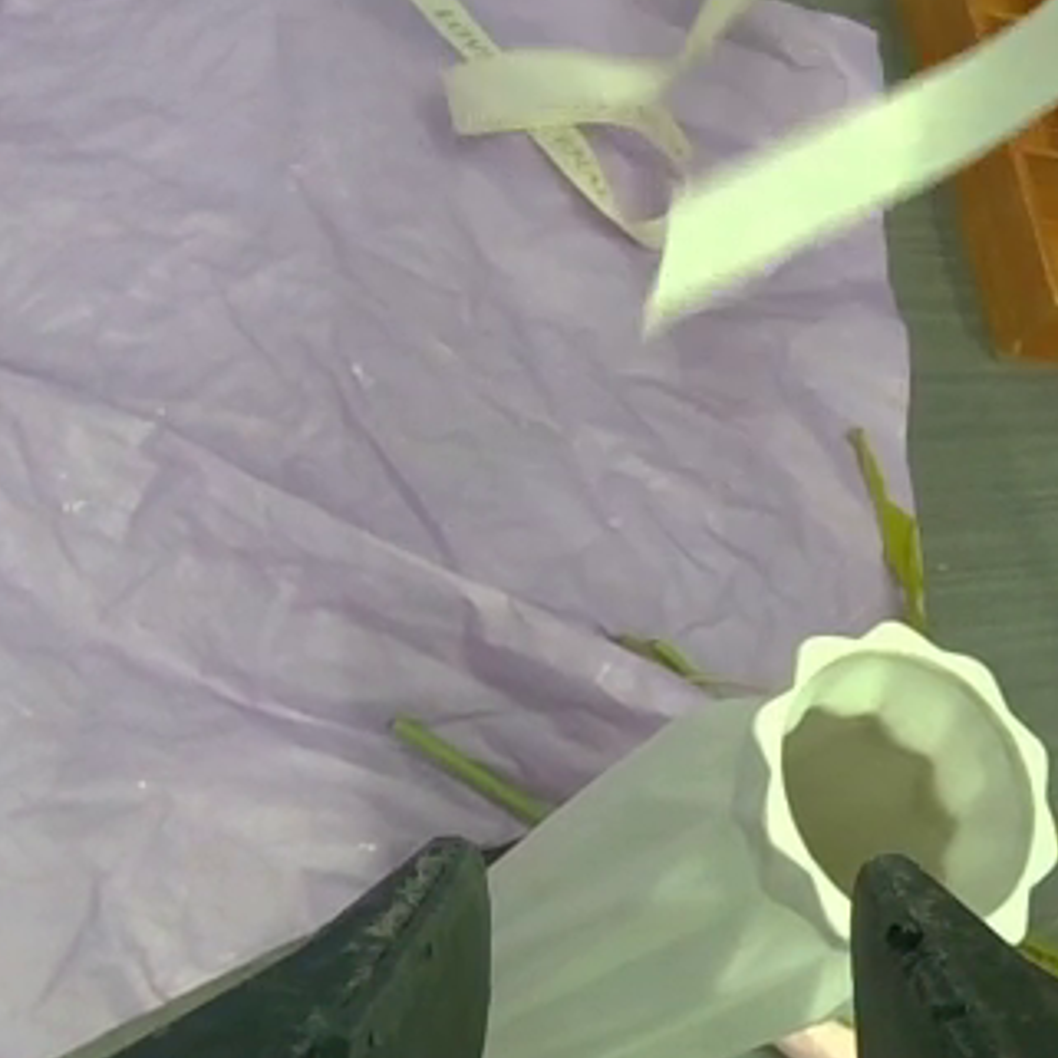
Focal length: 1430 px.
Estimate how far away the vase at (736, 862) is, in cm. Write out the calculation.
Actual span ≈ 7.1 cm
Edge pixels: (676, 723), (807, 1025)
Span in the image = √((807 − 676)² + (1025 − 723)²) = 329 px
Depth = focal length × actual span / span in the image = 1430 × 7.1 / 329 = 30.9 cm
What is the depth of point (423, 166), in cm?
57.4
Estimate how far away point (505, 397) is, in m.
0.558
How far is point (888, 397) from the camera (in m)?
0.628
